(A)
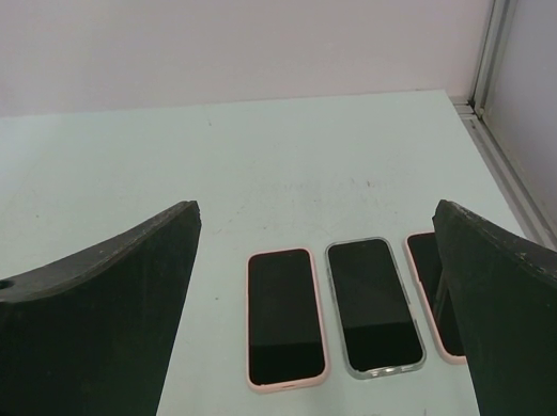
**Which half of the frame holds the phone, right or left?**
right

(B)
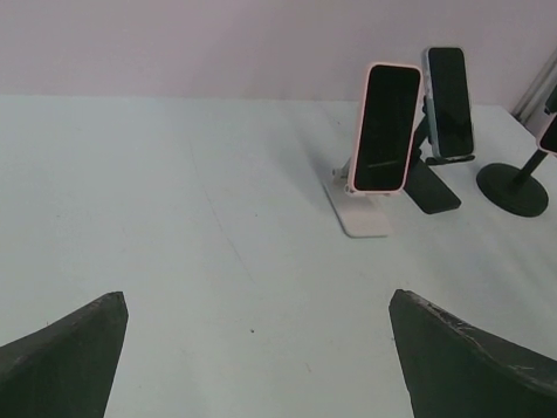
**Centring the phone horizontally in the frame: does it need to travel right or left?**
left

